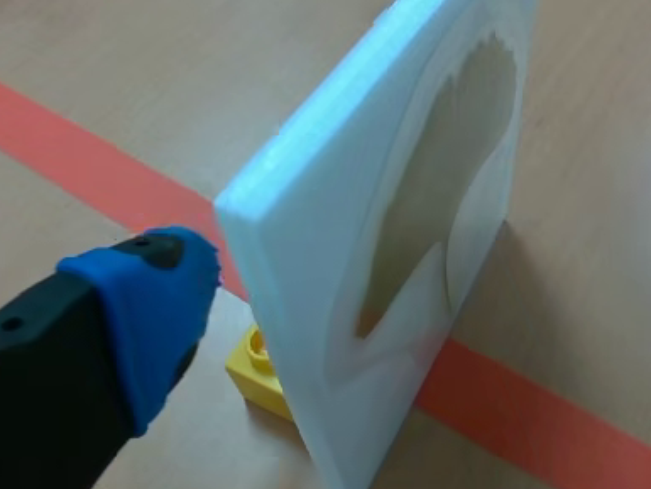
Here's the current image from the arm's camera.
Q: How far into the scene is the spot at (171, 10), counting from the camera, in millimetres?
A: 227 mm
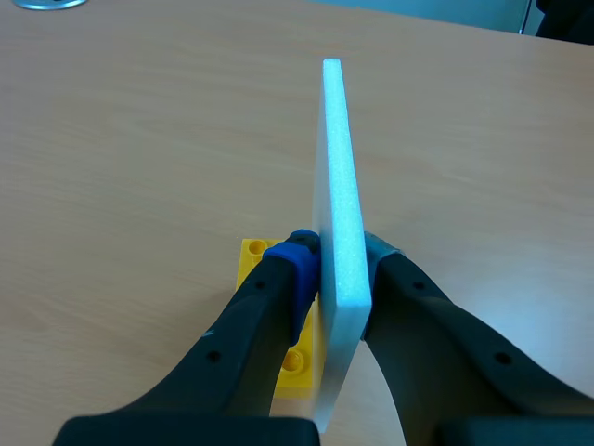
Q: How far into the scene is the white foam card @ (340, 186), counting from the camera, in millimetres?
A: 93 mm
